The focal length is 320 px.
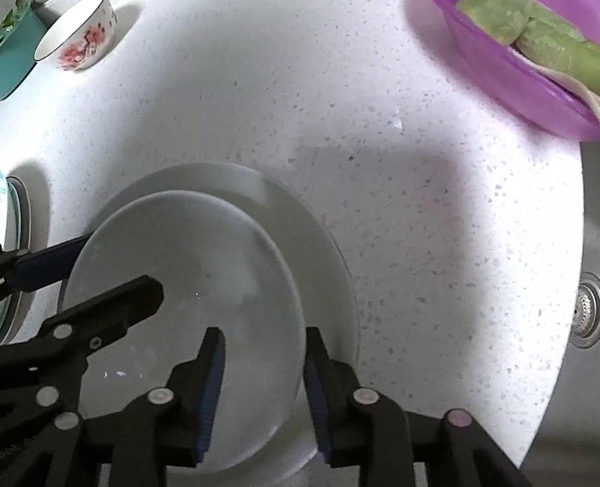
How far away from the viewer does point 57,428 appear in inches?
1.85

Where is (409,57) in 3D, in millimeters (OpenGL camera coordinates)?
(84, 135, -193)

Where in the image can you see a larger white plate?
(311, 250)

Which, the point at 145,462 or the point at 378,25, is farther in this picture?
the point at 378,25

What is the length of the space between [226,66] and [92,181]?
0.470 ft

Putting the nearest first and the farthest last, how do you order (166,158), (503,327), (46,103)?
(503,327) < (166,158) < (46,103)

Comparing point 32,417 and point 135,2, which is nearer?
point 32,417

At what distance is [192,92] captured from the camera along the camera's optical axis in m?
0.215

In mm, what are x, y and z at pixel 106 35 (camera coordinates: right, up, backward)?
(-201, 233, -242)

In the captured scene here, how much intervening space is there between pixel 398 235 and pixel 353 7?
0.663 feet

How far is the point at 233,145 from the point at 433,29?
190mm

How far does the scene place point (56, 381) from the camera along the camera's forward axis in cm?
7.0

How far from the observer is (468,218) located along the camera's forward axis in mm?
163

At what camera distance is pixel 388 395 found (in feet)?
0.490

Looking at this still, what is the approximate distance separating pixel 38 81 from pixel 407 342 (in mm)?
527

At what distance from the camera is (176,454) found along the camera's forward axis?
0.056m

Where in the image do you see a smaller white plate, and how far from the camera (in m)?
(187, 291), 0.142 m

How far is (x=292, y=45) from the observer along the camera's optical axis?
21.2cm

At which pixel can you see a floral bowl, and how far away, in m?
[80,34], 0.209 m

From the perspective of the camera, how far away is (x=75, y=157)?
0.740ft
